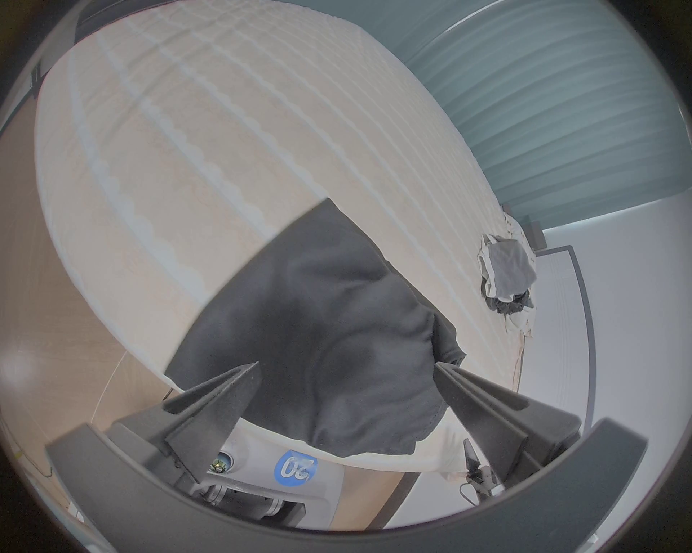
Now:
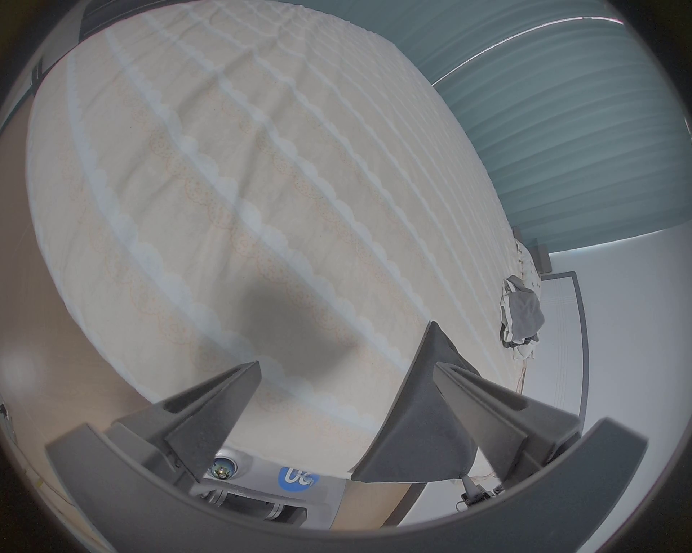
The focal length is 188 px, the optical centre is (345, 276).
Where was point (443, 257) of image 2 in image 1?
[361, 154]
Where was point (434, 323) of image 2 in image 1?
[329, 201]
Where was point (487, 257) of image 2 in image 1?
[451, 195]
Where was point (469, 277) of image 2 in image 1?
[412, 193]
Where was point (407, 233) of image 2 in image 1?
[298, 119]
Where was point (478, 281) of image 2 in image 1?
[433, 207]
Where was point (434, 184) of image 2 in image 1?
[360, 103]
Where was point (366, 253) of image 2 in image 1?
[232, 121]
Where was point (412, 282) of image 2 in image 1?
[294, 153]
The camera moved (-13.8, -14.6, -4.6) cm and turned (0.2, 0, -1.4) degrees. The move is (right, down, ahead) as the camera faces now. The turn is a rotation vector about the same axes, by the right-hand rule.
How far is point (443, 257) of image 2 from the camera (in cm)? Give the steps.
In image 1: (361, 154)
Lens distortion: too large to triangulate
Depth by eye ≈ 29.2 cm
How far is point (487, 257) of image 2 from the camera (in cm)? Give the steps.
In image 1: (451, 195)
Lens distortion: too large to triangulate
Depth by eye ≈ 47.2 cm
